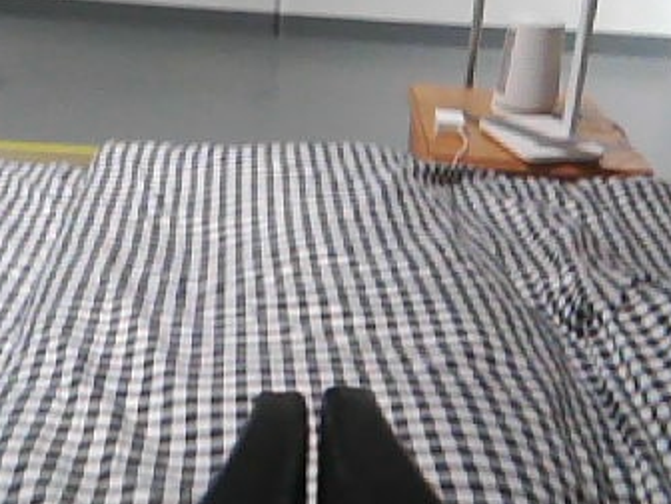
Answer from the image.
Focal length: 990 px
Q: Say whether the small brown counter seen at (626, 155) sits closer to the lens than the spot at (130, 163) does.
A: Nope
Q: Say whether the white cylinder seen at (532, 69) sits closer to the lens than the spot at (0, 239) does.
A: Nope
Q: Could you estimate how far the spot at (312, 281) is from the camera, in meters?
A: Estimated at 1.05 meters.
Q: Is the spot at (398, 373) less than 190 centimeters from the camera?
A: Yep
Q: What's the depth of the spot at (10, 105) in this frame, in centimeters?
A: Looks like 351 centimeters.
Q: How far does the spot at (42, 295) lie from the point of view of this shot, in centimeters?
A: Depth: 111 centimeters.
